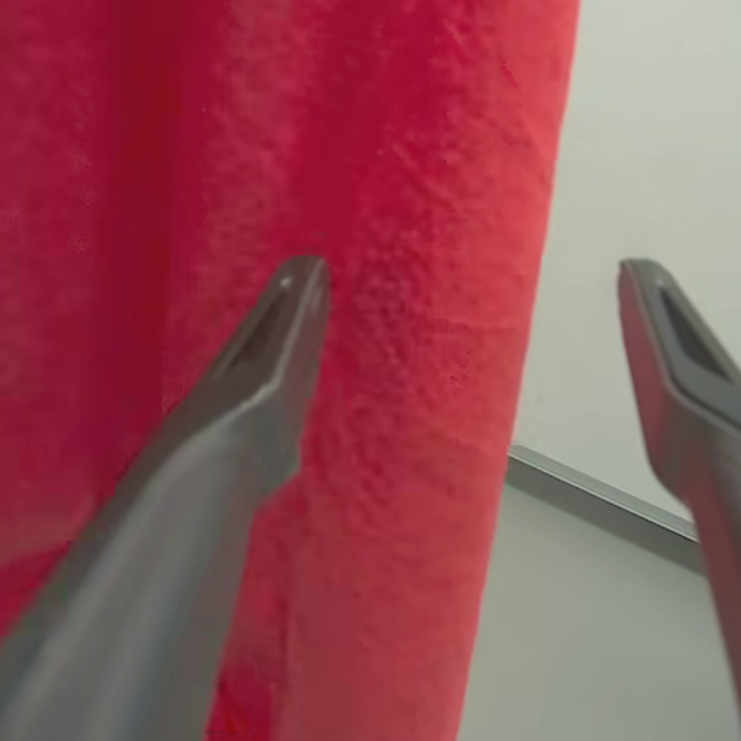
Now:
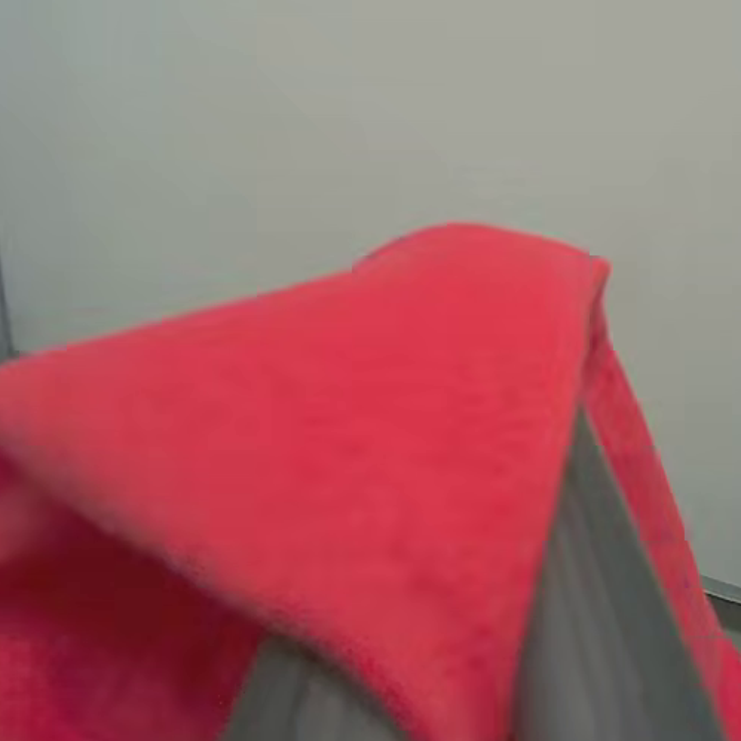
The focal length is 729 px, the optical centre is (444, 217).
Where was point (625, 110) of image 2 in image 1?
out of view
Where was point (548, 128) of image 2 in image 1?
[698, 95]
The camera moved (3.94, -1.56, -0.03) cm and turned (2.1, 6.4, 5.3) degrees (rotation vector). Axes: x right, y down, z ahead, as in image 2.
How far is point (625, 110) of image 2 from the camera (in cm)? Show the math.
In image 1: out of view, so can't triangulate
Depth ≈ 53.8 cm
